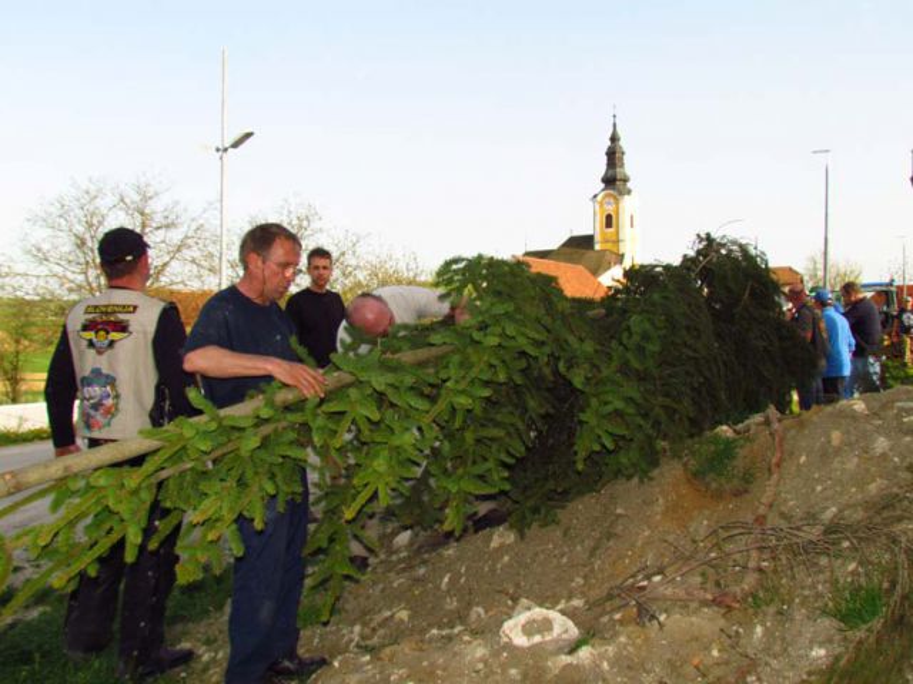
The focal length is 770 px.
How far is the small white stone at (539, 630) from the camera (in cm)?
315.2
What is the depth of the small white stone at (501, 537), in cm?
434.4
